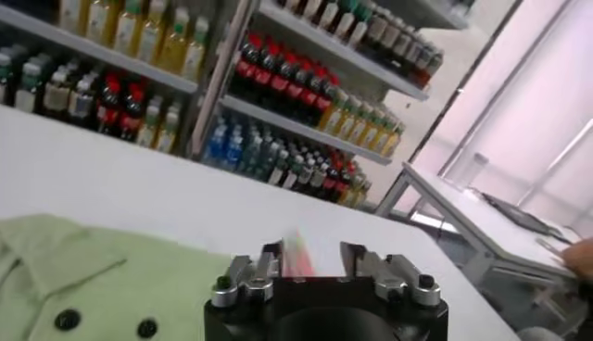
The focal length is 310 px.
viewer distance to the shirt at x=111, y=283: 0.26 meters.
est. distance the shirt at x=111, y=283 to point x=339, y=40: 1.19 meters.
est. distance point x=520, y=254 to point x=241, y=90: 1.11 meters.
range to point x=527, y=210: 3.17 meters.
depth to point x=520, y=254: 0.95 meters.
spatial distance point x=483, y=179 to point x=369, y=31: 2.14 meters.
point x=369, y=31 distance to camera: 1.24 meters.
